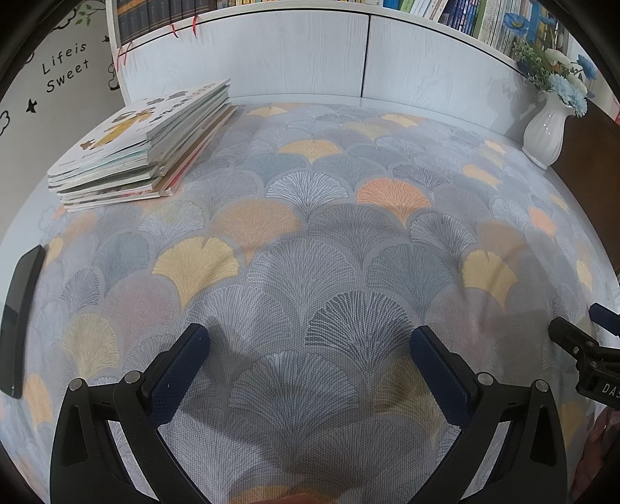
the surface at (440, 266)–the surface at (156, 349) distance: 0.166 m.
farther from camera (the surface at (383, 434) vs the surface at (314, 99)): The surface at (314, 99).
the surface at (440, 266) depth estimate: 0.128 m.
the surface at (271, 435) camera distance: 0.080 m.
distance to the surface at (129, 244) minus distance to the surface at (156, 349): 0.040 m.
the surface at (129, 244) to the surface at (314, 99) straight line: 0.337 m.
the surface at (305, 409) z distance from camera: 0.086 m.
